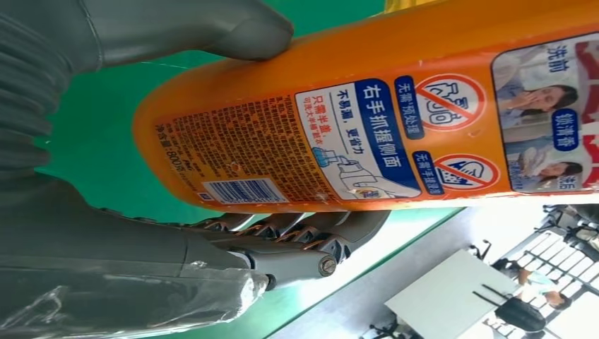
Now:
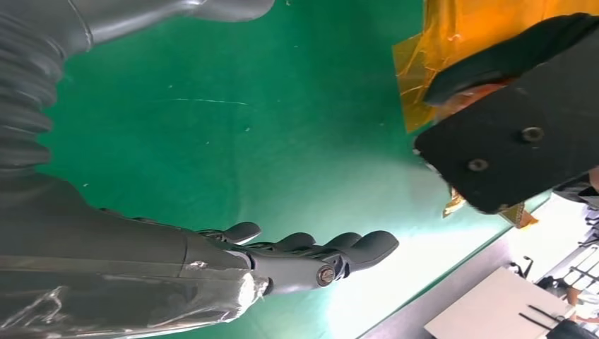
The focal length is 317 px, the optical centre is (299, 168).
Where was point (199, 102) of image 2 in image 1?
[167, 63]
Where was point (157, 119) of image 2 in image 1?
[125, 76]
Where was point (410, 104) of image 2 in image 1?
hidden
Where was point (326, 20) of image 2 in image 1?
out of view
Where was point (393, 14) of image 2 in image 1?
out of view
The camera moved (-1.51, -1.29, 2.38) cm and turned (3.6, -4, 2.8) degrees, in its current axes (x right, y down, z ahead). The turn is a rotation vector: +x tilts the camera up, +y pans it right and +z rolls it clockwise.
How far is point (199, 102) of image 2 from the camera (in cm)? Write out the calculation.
Same point in image 1: (167, 63)
Lens distortion: small
Without the rotation = (167, 63) rotated by (-3.6, 4, -2.8) degrees = (190, 93)
Parallax in x = 190 - 199 = -9 px, too small to triangulate
Depth by eye ≈ 23.4 cm
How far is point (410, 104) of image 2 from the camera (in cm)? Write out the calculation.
Same point in image 1: hidden, so can't triangulate
Depth by eye ≈ 34.2 cm
